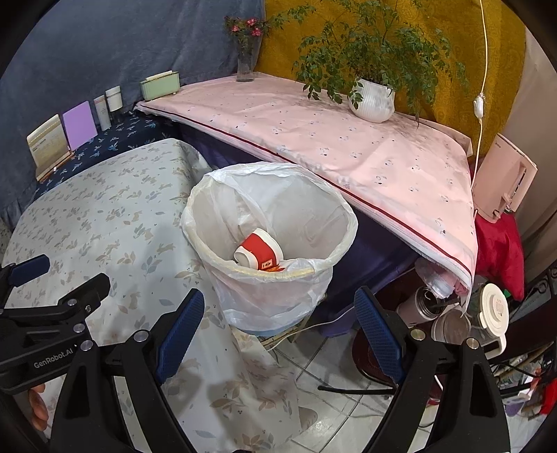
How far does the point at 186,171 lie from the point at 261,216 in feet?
0.630

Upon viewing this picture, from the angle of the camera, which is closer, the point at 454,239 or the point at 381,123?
the point at 454,239

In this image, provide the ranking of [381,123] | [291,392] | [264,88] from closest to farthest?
[291,392] < [381,123] < [264,88]

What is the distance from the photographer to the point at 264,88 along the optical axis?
805 millimetres

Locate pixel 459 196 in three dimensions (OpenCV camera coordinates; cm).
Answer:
(41.0, -8.6, 36.1)

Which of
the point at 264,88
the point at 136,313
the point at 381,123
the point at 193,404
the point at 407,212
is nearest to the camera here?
the point at 193,404

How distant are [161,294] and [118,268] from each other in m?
0.093

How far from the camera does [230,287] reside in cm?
25.8

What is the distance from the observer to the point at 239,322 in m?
0.274

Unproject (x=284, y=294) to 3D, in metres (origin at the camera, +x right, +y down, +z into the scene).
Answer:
(0.005, 0.075, 0.259)

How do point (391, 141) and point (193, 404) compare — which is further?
point (391, 141)

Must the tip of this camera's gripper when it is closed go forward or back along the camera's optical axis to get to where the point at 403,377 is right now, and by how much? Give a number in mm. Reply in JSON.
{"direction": "back", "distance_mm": 77}

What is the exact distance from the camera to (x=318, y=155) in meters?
0.383

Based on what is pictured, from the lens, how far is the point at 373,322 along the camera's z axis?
0.279 feet

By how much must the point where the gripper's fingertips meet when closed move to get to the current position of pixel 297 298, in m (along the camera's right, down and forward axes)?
(0.021, 0.049, 0.149)

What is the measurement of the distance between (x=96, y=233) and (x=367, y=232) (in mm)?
621

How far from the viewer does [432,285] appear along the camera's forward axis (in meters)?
0.290

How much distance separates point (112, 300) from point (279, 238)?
351 mm

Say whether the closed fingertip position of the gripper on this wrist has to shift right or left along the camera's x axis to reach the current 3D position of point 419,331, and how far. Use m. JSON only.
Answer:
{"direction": "right", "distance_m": 0.056}

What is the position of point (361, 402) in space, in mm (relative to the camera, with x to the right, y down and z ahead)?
(350, 729, 671)

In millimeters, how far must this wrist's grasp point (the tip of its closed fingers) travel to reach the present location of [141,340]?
86

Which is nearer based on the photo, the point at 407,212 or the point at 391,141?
the point at 407,212

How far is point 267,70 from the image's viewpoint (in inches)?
39.35

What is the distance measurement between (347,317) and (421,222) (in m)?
0.535

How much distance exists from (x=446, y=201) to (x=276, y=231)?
37.6 centimetres

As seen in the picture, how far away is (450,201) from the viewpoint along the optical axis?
1.127 ft

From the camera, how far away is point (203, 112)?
1.720 feet
